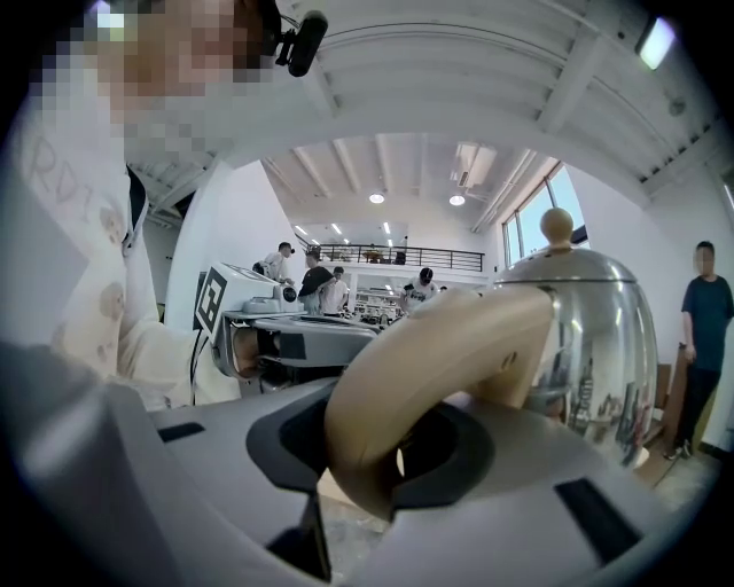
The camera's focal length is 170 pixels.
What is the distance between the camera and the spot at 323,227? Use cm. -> 751.4 cm
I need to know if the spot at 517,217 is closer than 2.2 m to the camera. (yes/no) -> No
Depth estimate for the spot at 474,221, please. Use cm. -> 616.8 cm
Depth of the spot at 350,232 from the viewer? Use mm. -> 7300 mm
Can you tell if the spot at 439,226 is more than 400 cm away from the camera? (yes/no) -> Yes
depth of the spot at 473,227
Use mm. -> 6154 mm
